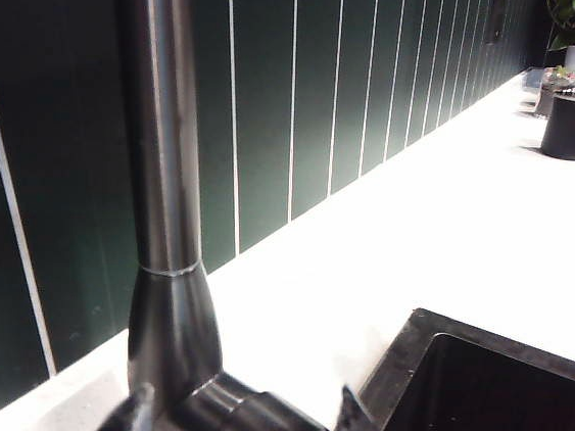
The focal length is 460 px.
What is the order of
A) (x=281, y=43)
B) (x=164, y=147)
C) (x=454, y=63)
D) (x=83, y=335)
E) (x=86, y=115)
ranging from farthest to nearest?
(x=454, y=63), (x=281, y=43), (x=83, y=335), (x=86, y=115), (x=164, y=147)

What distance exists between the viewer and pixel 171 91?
0.503ft

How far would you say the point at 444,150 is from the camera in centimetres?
79.7

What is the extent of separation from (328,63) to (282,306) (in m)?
0.219

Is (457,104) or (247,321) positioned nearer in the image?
(247,321)

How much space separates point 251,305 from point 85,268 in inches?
6.78

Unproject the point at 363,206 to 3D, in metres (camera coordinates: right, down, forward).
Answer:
(0.089, -0.010, 0.545)

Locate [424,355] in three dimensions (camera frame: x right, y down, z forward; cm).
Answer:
(10.2, 10.5, 34.4)

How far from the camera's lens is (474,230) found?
556mm

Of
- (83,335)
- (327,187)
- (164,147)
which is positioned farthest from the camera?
(327,187)

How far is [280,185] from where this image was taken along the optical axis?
397 millimetres

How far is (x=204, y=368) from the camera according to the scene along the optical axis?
0.655 ft

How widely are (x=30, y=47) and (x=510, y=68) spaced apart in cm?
130.1

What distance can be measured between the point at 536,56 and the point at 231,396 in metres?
1.650

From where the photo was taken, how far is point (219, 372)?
0.683 ft

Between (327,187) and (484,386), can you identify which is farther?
(327,187)

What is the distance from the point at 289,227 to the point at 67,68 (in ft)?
0.810

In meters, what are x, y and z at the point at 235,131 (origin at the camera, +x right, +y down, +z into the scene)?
(-0.037, -0.059, 0.327)

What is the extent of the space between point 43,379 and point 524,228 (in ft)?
1.735

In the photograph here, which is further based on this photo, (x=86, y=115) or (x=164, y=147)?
(x=86, y=115)

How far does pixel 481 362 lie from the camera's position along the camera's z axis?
14.14 inches

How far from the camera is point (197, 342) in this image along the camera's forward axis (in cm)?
19.4

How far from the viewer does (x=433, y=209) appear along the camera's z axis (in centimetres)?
60.9
